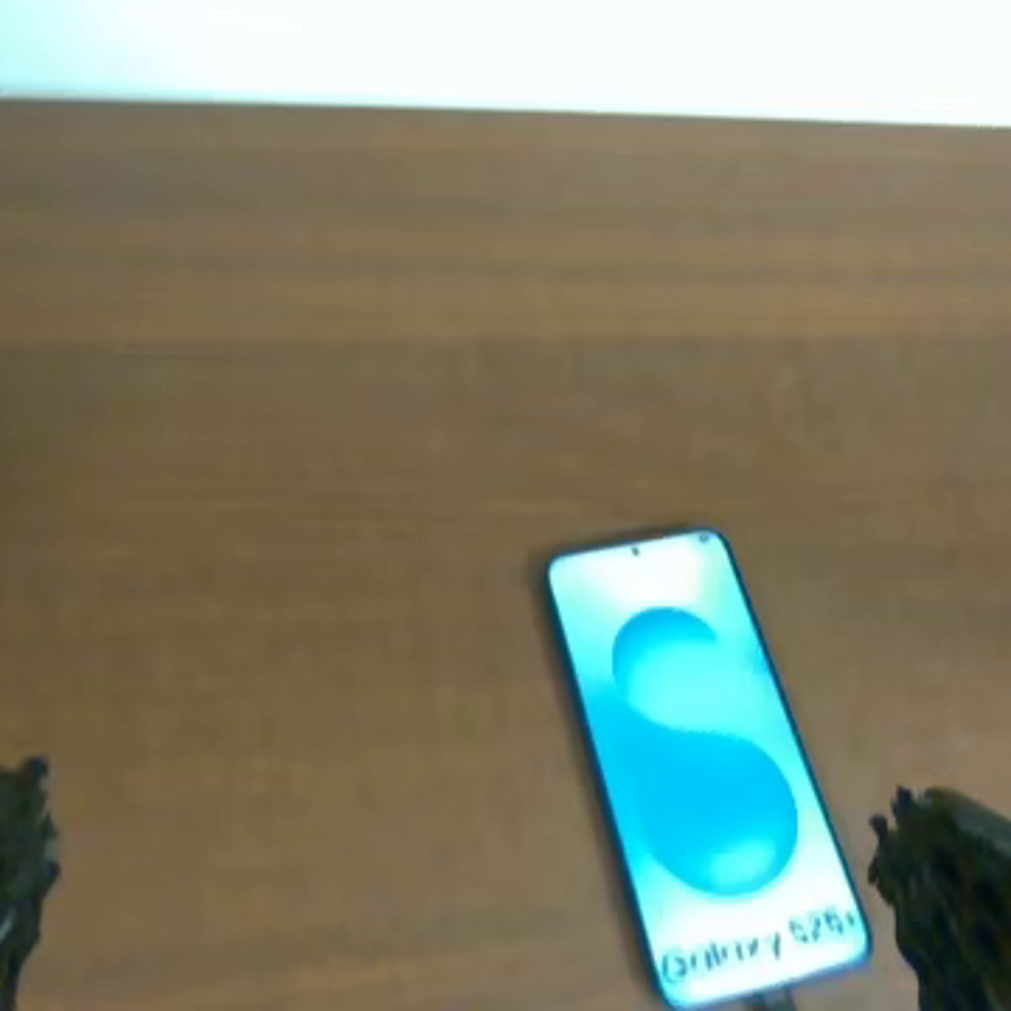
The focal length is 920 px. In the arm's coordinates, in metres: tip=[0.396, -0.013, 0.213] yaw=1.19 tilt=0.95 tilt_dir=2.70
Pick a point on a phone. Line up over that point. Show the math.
Phone: at (754, 925)
Going straight down, the gripper lands at: (421, 940)
Gap right in the image ≈ 0.108 m
Gap up in the image ≈ 0.004 m
Image right, in the arm's axes = (cos(yaw), sin(yaw)) = (cos(1.19), sin(1.19)) = (0.372, 0.928)
Image up, in the arm's axes = (-sin(yaw), cos(yaw)) = (-0.928, 0.372)
Move = gap right × image right + gap up × image up = 0.108 × (0.372, 0.928) + 0.004 × (-0.928, 0.372) = (0.036, 0.102) m
Target = tip + move = (0.396, -0.013) + (0.036, 0.102) = (0.432, 0.089) m
Length of the move = √(0.036² + 0.102²) = 0.108 m
Lined up before the move (within 0.02 m)? 0.108 ≥ 0.02, so no
